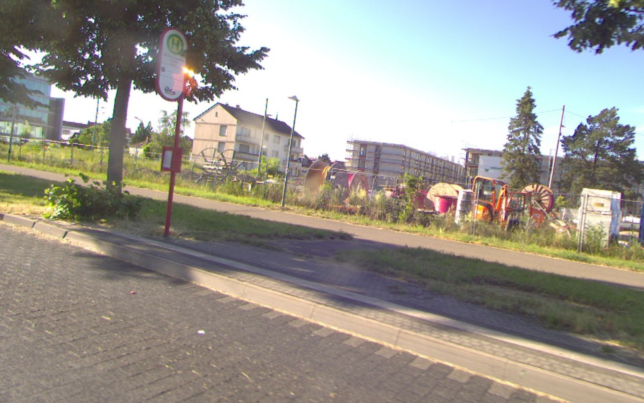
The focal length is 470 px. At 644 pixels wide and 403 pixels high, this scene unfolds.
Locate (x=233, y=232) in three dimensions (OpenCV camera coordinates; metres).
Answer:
(-1.90, 0.66, 10.43)

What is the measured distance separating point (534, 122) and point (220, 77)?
68866 mm

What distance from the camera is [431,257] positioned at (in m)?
10.2

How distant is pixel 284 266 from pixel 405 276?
192cm

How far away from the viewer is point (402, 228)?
55.9ft

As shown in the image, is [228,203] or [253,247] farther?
[228,203]

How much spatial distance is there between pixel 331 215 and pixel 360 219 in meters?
1.27

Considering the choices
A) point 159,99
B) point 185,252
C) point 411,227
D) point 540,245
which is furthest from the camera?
point 411,227

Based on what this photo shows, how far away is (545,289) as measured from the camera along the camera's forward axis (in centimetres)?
767

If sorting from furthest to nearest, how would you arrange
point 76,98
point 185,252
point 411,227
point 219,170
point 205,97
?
point 219,170, point 411,227, point 76,98, point 205,97, point 185,252

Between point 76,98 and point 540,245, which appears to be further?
point 540,245

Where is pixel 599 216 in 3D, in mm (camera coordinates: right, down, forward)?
(9616, 515, 15278)

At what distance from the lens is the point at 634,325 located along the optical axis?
541cm

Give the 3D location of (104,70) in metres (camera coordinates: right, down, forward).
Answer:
(-4.73, -2.77, 10.70)

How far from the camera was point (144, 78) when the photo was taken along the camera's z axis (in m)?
9.47

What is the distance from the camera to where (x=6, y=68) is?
16.5 meters

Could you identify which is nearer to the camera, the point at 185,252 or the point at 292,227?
the point at 185,252

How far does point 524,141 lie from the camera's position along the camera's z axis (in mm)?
67881

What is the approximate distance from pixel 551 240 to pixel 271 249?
10.4 meters

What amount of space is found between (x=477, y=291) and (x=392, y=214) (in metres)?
11.8

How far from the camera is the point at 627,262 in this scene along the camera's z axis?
42.7 ft

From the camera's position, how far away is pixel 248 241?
30.7 feet

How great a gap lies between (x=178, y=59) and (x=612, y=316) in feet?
25.8
